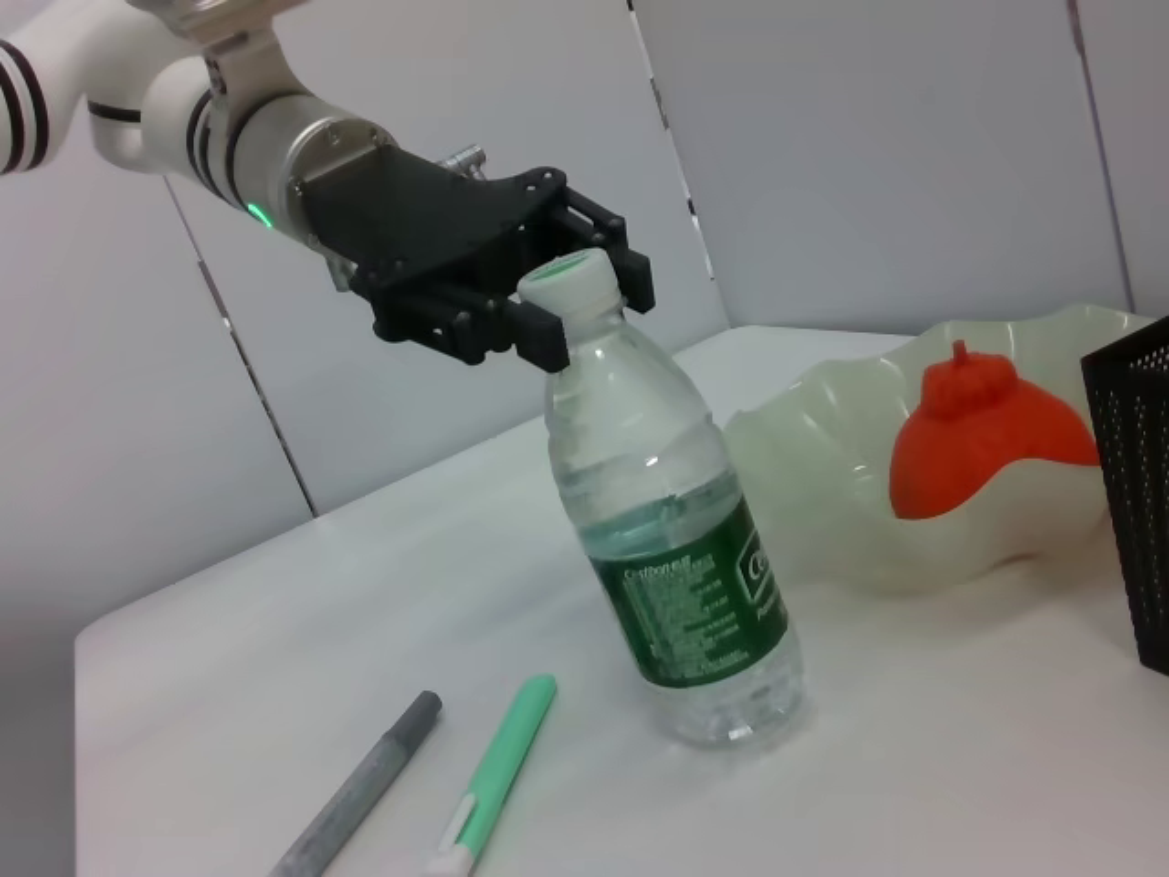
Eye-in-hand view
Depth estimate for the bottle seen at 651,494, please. About 14.4 in
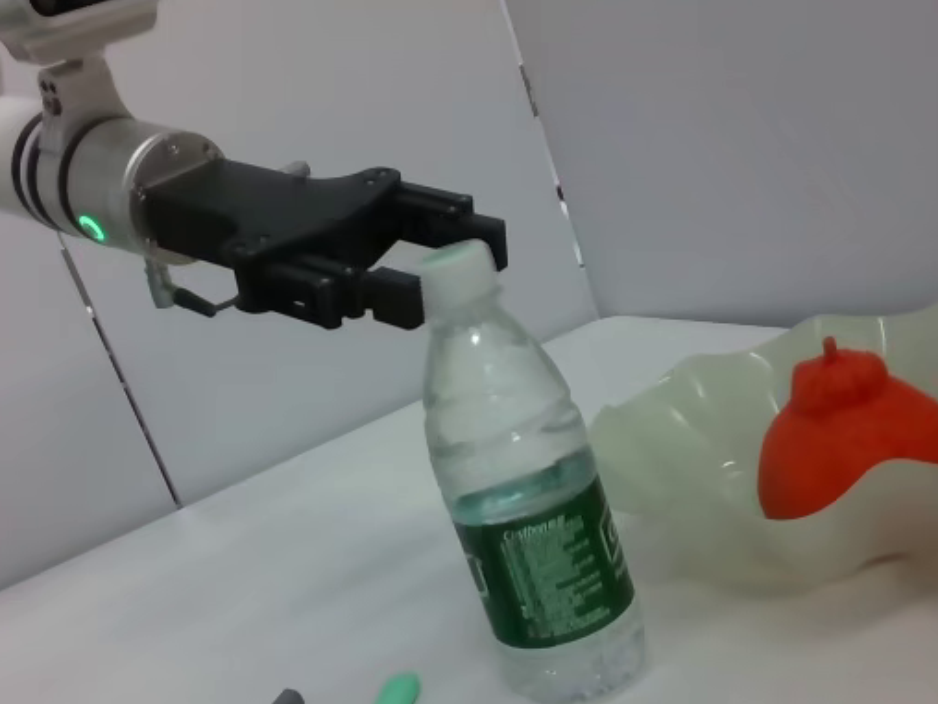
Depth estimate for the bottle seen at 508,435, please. About 15.6 in
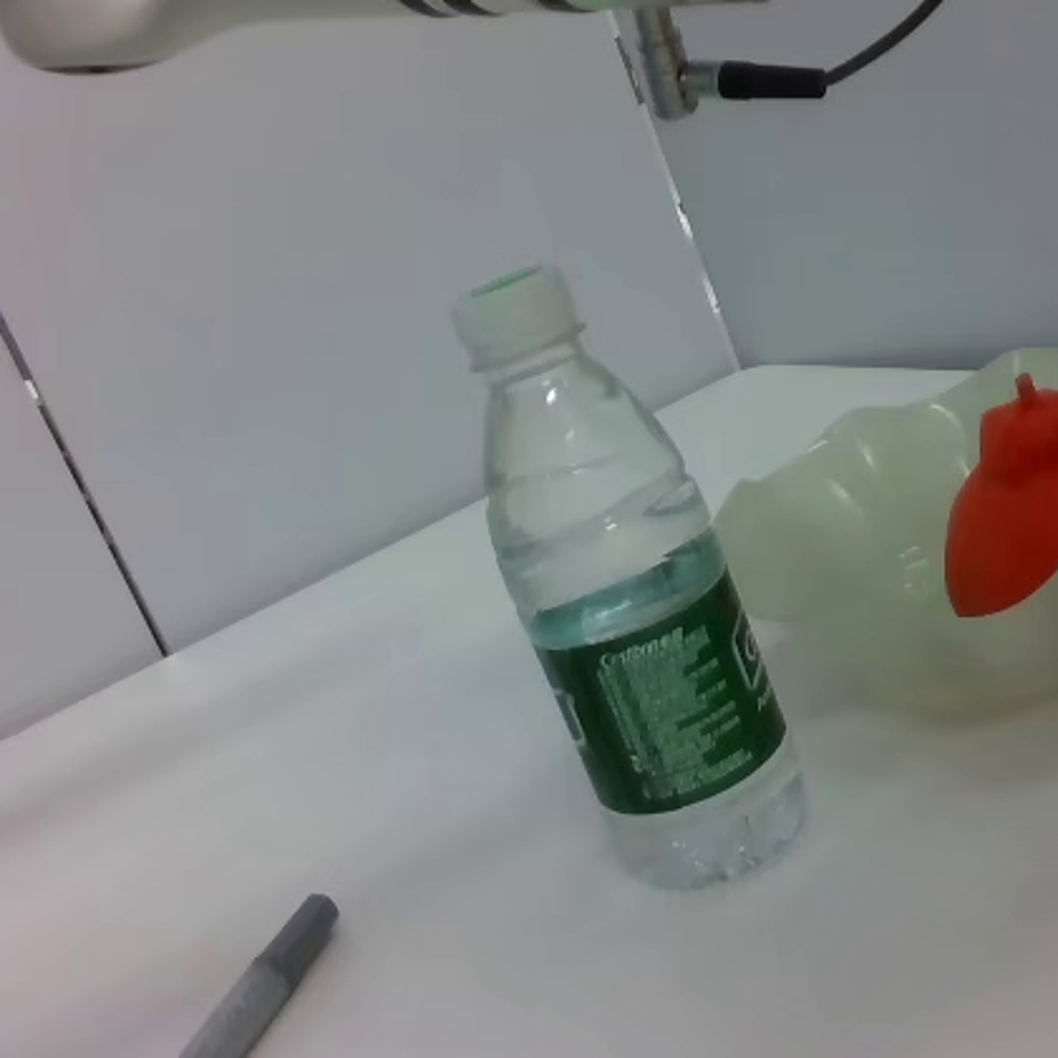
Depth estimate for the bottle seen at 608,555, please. About 15.7 in
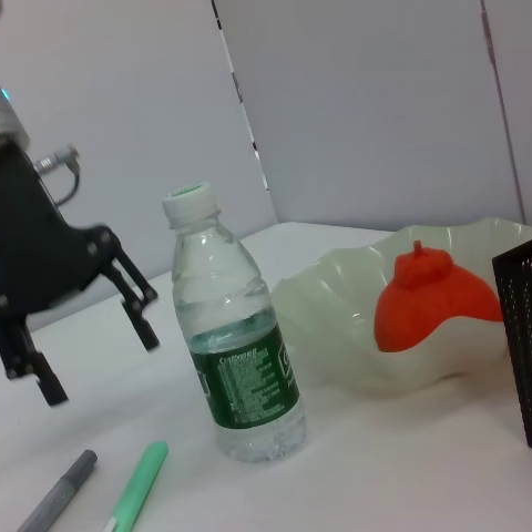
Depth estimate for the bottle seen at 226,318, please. About 15.5 in
